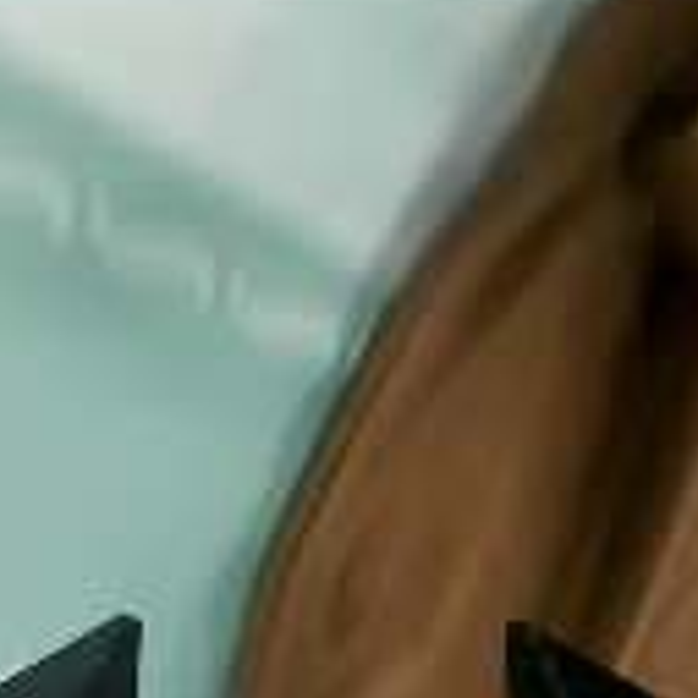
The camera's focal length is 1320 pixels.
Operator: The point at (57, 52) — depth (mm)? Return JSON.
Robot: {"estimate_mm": 227}
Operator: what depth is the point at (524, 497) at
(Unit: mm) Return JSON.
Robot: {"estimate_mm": 336}
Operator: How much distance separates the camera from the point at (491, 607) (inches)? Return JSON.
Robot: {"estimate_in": 13.4}
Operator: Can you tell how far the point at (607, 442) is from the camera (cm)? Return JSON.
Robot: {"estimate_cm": 34.9}
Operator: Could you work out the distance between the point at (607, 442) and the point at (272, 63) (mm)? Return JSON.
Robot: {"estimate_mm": 149}
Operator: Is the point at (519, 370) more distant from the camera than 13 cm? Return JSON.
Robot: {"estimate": true}
